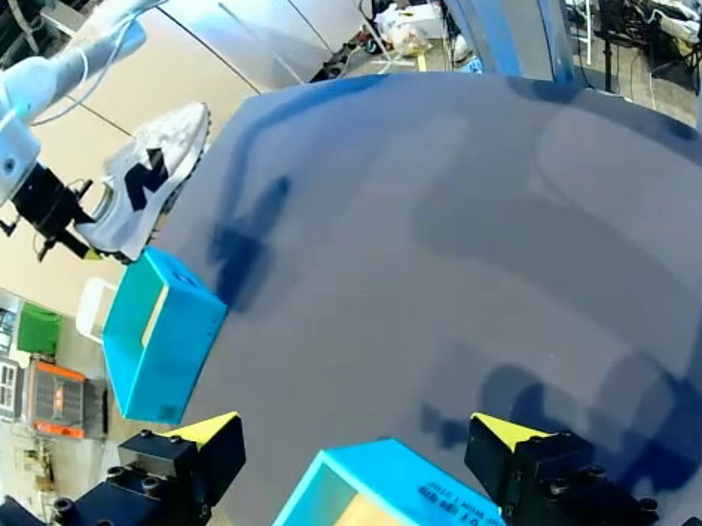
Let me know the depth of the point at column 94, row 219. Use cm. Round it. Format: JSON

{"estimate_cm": 35}

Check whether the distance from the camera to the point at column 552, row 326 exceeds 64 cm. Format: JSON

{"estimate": false}

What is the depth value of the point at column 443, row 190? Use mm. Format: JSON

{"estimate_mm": 443}

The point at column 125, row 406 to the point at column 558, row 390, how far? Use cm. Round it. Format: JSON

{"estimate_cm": 74}

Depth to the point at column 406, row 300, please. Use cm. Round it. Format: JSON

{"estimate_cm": 40}

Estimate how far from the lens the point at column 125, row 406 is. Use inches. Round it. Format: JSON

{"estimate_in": 19}

